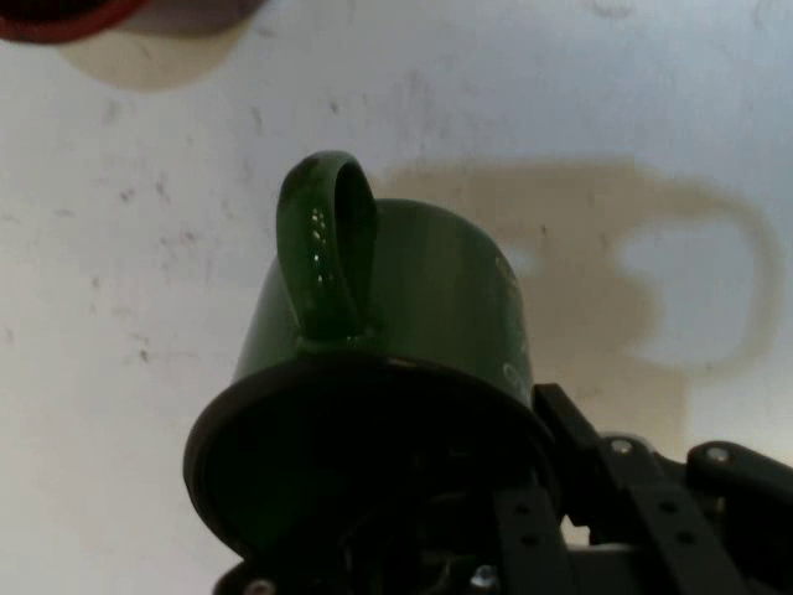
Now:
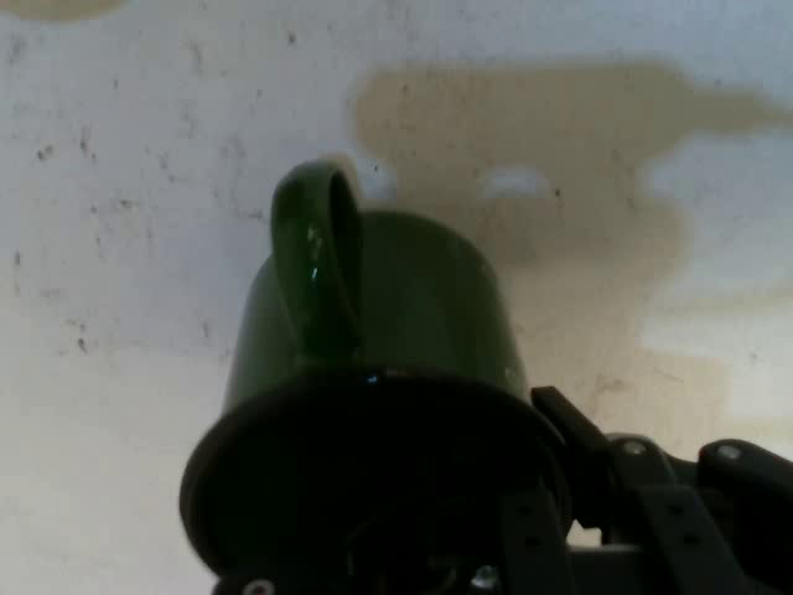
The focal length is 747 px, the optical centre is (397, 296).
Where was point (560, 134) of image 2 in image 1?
[546, 184]
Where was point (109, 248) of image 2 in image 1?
[174, 274]
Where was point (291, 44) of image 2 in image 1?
[334, 112]
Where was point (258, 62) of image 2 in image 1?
[305, 124]
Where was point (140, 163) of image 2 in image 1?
[205, 203]
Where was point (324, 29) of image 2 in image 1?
[359, 99]
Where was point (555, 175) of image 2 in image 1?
[542, 217]
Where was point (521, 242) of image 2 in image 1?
[514, 271]
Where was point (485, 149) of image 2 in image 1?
[485, 195]
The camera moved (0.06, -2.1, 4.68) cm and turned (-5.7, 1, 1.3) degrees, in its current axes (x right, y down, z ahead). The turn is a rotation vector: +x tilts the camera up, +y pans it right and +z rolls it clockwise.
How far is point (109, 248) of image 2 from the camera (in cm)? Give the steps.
In image 1: (174, 274)
Lens distortion: small
Without the rotation = (174, 274) rotated by (5.7, -1, -1.3) degrees = (157, 204)
Parallax in x = 157 − 109 = 48 px
Pixels from centre = 157 − 397 = -240 px
Depth = (focal length × move right − pixels from centre × move ahead) / parallax = (747 × 0.06 − (-240) × 4.68) / 48 = (44.82 − (-1123.2)) / 48 = 1168.02 / 48 = 24.3 cm
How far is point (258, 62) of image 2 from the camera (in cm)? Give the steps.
In image 1: (305, 124)
Lens distortion: small
Without the rotation = (305, 124) rotated by (5.7, -1, -1.3) degrees = (284, 46)
Parallax in x = 284 − 258 = 26 px
Pixels from centre = 284 − 397 = -113 px
Depth = (focal length × move right − pixels from centre × move ahead) / parallax = (747 × 0.06 − (-113) × 4.68) / 26 = (44.82 − (-528.84)) / 26 = 573.66 / 26 = 22.1 cm
